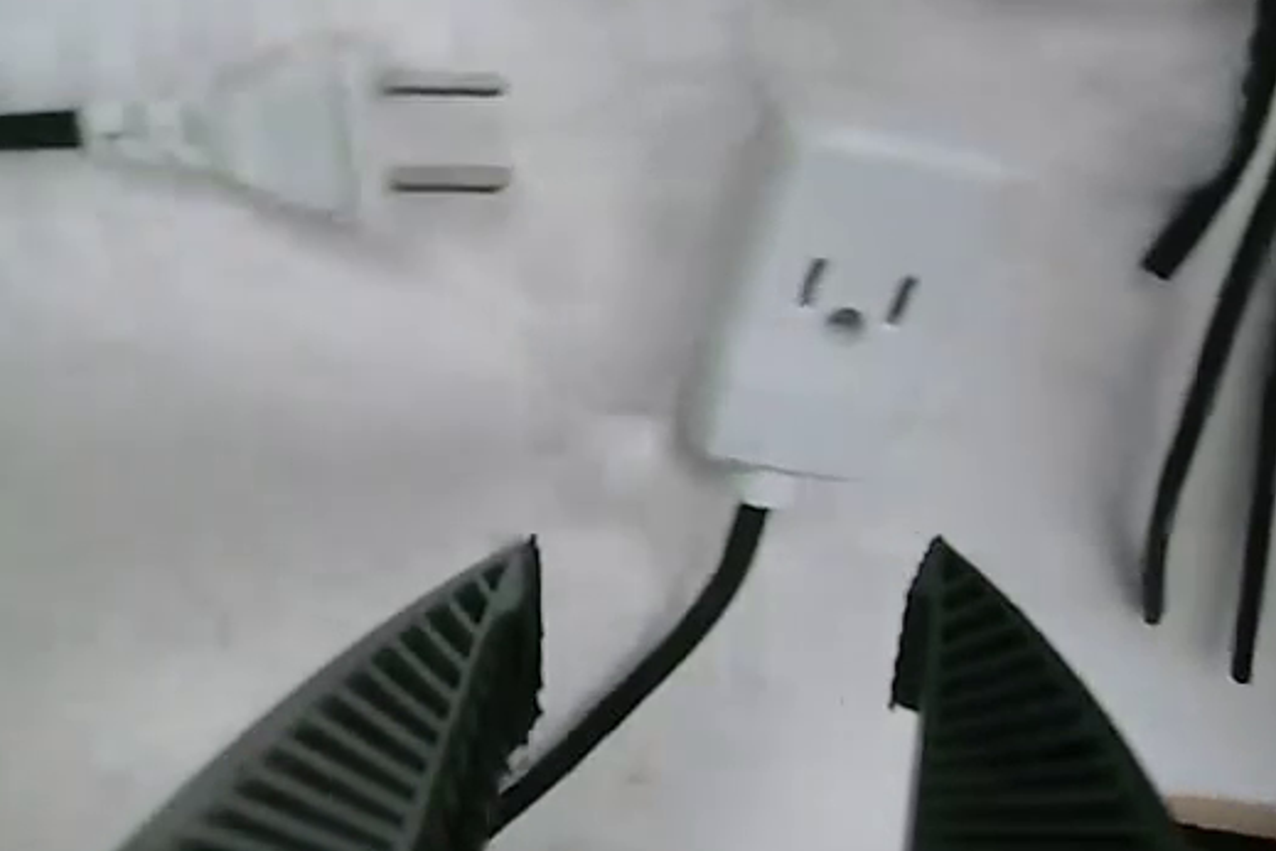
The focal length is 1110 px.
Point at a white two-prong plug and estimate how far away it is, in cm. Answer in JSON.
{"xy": [315, 129], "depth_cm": 13.7}
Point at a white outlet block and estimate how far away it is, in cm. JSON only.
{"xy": [849, 291], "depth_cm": 15.2}
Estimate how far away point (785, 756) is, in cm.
20.3
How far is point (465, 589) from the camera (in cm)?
11.5
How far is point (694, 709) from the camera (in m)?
0.197
